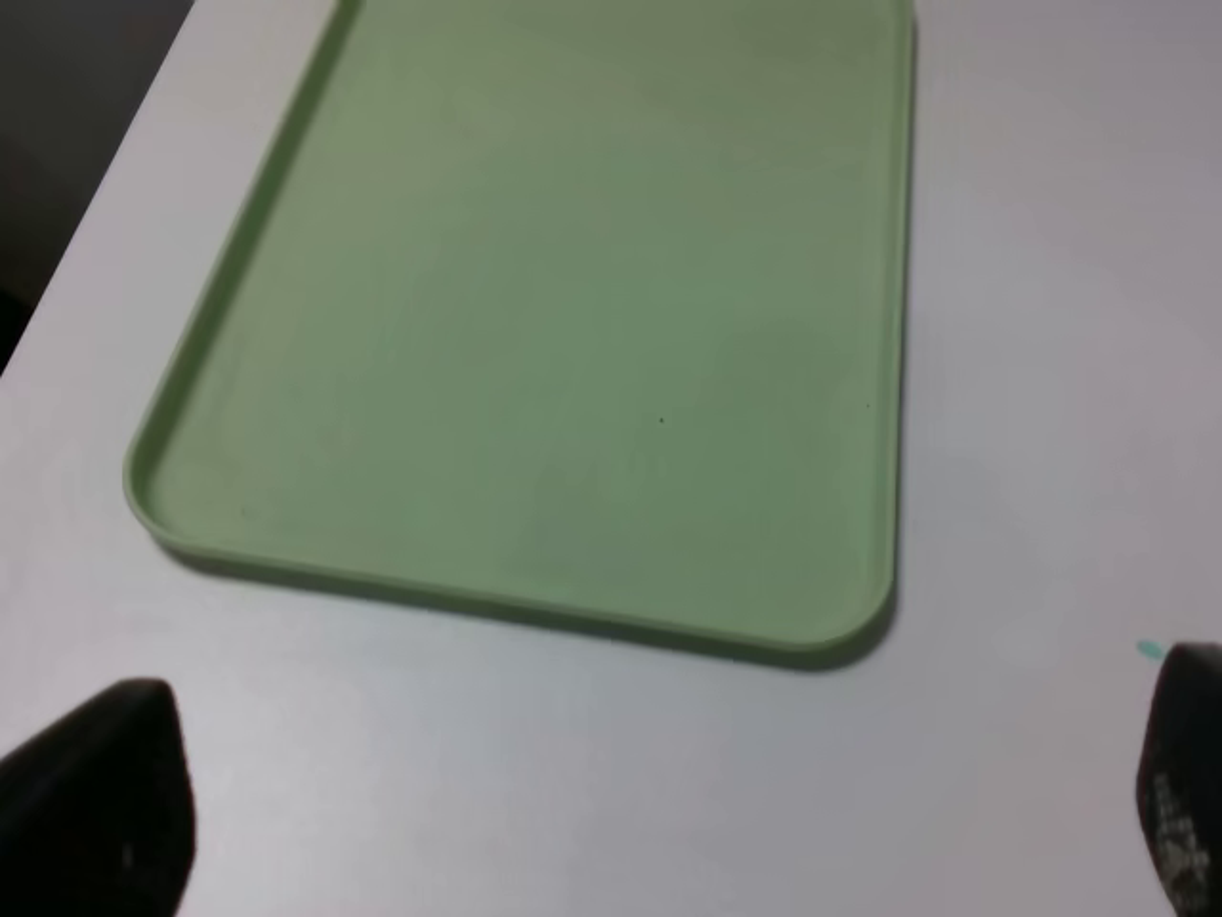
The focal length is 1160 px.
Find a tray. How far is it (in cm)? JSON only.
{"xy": [575, 323], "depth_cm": 45.5}
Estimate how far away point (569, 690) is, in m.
0.373
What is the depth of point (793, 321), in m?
0.461
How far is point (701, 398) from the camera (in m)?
0.438
